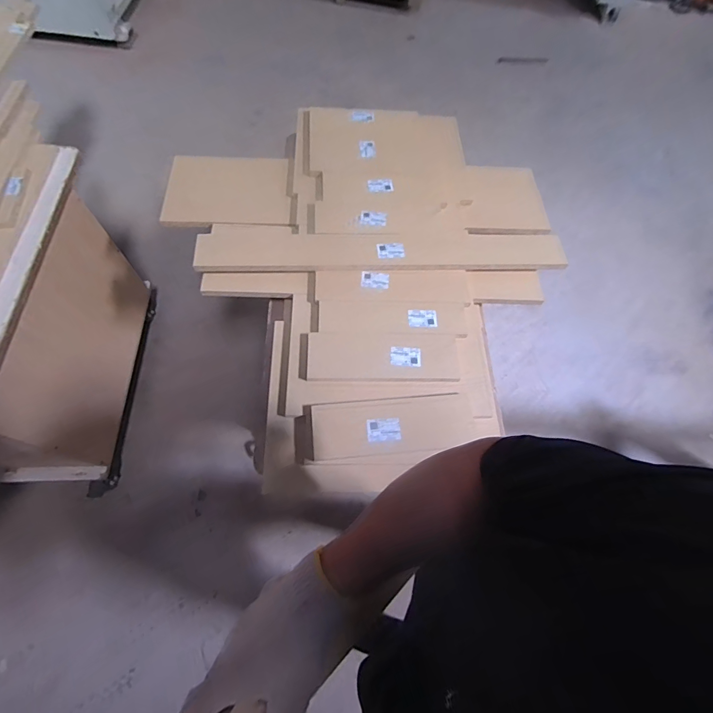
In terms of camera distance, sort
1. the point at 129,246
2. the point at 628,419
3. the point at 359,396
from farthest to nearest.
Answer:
the point at 129,246, the point at 628,419, the point at 359,396

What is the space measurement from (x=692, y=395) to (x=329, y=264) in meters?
1.413

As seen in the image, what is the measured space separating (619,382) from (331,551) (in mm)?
1438

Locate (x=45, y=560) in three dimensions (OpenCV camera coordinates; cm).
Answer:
(-89.2, 58.6, 107.4)

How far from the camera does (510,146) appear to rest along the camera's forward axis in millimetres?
1896

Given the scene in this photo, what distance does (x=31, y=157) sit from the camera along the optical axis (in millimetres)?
918

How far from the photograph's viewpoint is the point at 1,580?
1042 mm

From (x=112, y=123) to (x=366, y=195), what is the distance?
1.596 metres

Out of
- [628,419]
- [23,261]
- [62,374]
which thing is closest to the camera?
[23,261]

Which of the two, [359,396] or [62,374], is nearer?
[359,396]

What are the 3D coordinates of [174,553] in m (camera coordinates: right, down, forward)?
(-0.550, 0.594, 1.130)

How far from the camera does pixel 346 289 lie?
2.579 feet

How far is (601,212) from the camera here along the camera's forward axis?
175.7 centimetres

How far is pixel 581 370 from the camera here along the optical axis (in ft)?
4.619

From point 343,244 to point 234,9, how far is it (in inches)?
84.05

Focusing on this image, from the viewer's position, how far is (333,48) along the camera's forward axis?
2.129 meters

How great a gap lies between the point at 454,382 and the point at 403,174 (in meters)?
0.531

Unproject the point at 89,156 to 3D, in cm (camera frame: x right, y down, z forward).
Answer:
(-118.0, -88.3, 165.6)

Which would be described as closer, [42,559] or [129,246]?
[42,559]

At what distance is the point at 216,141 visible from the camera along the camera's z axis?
6.438 feet

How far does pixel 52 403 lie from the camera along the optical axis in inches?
35.14

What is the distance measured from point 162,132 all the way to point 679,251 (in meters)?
2.440

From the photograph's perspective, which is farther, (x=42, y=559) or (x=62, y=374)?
(x=42, y=559)
